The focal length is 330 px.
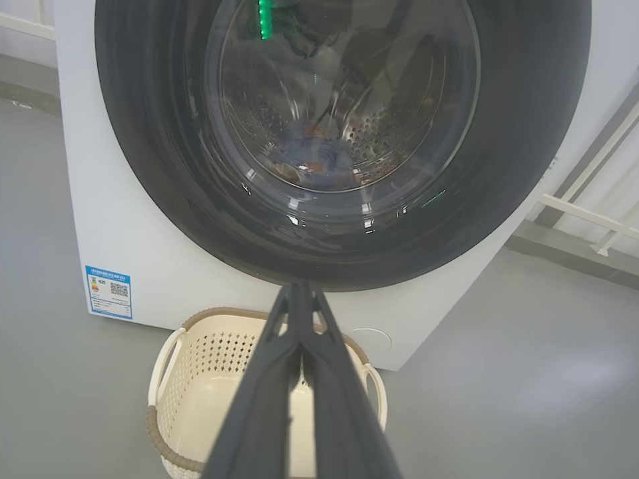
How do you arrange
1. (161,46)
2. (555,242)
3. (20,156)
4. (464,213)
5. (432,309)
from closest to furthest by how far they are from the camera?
1. (161,46)
2. (464,213)
3. (432,309)
4. (20,156)
5. (555,242)

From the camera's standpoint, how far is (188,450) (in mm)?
444

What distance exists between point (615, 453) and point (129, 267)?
98.3cm

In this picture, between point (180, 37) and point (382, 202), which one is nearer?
point (180, 37)

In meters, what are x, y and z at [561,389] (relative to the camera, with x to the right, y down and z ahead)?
(0.560, 0.348, 0.756)

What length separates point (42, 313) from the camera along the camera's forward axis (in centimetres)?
51.5

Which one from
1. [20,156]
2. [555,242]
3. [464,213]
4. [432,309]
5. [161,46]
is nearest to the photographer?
[161,46]

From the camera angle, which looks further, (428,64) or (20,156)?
(20,156)

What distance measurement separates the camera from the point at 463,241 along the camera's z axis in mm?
400

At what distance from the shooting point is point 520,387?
72.4 centimetres

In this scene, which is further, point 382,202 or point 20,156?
point 20,156

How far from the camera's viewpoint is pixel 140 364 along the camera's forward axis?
19.98 inches

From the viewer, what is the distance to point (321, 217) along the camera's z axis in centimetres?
42.4

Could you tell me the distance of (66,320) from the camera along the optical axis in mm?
521

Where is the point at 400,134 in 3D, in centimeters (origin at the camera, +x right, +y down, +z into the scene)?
(9.8, -12.8, 39.5)

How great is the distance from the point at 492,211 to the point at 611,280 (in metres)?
1.434

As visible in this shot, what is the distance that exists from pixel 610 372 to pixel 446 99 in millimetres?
960

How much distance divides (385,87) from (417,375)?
54.9cm

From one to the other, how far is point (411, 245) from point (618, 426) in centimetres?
75.7

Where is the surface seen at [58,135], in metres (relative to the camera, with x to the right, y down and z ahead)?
(-0.769, -0.307, 0.911)

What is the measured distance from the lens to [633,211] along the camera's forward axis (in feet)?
4.175

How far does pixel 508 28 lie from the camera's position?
28.0cm

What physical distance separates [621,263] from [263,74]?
171.0 centimetres
